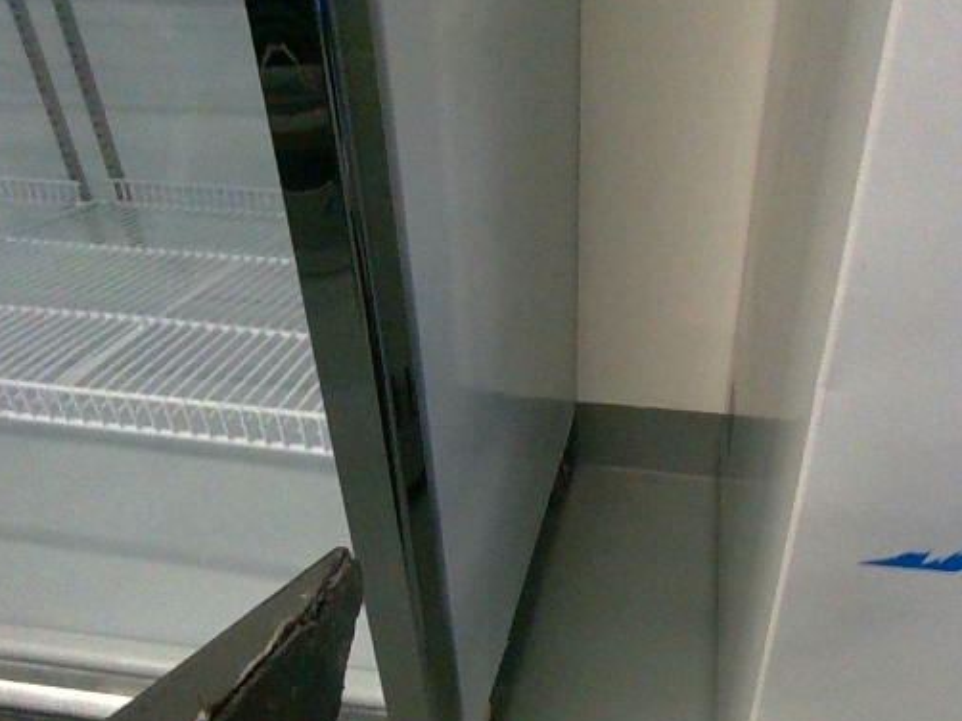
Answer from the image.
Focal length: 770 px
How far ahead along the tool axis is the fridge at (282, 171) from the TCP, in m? About 0.238 m.
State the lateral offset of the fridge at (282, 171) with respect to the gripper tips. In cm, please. 13.4 cm to the left.
